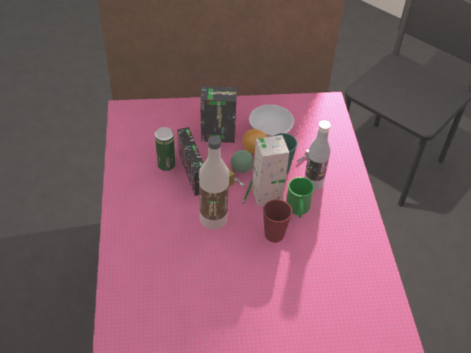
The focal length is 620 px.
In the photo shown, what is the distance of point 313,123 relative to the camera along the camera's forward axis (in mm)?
1984

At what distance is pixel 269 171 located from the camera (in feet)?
5.403

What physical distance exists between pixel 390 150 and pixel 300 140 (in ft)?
4.425

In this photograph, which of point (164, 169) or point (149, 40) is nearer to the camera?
point (164, 169)

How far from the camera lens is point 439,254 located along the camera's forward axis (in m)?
2.727

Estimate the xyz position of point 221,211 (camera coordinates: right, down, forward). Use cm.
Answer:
(-3.8, 9.2, 164.0)

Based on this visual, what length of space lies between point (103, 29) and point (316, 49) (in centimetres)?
73.0

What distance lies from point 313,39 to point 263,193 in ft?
2.300

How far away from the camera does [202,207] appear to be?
1.646 m

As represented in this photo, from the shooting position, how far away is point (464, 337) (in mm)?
2460

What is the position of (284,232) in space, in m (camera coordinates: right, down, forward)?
(0.129, 0.146, 1.639)

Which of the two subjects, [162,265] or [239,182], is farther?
[239,182]

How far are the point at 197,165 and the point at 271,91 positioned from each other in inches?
27.21

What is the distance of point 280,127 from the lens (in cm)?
196.1

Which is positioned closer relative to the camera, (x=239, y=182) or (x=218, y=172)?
(x=218, y=172)

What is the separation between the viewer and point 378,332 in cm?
149.6

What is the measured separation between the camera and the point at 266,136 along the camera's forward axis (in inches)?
73.09
